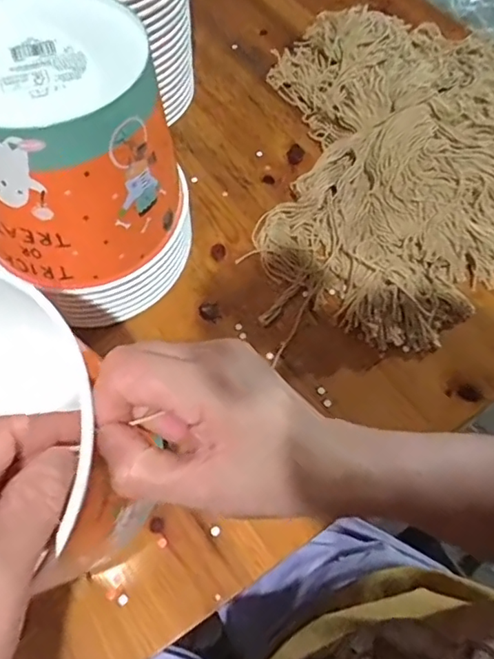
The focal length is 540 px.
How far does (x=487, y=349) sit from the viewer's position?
416 mm

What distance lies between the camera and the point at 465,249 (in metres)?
0.43

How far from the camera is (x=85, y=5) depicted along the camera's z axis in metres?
0.32

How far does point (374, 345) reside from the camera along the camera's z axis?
413 millimetres

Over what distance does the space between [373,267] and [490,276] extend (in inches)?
4.10

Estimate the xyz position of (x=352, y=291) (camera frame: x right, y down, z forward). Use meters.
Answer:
(0.083, -0.031, 0.425)

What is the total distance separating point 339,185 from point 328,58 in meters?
0.16

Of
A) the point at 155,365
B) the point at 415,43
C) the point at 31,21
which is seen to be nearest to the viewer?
the point at 155,365

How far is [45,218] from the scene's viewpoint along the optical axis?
1.040ft

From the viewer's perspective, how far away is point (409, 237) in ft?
1.40

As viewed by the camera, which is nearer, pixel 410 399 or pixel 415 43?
pixel 410 399

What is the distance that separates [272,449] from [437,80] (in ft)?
1.33

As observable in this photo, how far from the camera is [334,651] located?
0.37 m

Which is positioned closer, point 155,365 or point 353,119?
point 155,365

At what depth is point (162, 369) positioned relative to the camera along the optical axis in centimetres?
21.8

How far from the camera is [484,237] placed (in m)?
0.43

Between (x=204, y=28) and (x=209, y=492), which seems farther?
(x=204, y=28)

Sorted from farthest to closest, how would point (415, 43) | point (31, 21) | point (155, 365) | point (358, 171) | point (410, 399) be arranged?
1. point (415, 43)
2. point (358, 171)
3. point (410, 399)
4. point (31, 21)
5. point (155, 365)

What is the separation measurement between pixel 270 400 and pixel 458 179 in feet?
0.96

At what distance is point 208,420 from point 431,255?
0.934 feet

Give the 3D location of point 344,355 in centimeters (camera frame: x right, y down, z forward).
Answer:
(7.5, 1.9, 41.4)

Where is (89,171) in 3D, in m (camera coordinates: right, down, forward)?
(-0.091, -0.092, 0.302)

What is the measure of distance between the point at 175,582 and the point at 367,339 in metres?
0.21
